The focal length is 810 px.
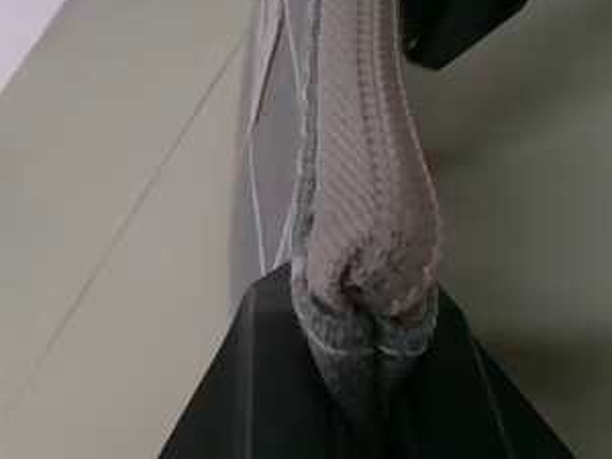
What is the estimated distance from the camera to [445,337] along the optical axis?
2.85 inches

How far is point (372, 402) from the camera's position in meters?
0.070

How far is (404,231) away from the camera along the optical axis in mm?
65

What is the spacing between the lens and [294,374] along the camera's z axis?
0.224 feet

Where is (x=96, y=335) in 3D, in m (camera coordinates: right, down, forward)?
(-0.071, 0.036, 0.271)

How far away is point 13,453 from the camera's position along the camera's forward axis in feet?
0.865

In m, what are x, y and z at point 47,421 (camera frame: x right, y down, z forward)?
(-0.085, 0.063, 0.261)

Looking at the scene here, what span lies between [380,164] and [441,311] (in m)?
0.016

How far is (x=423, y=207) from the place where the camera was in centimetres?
6.7

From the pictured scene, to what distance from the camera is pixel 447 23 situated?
0.124 metres

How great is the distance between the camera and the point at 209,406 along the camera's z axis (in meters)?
0.068

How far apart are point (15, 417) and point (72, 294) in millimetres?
51

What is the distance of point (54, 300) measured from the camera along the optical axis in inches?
12.45

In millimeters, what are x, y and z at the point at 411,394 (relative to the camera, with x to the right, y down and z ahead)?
(9, 14, 68)
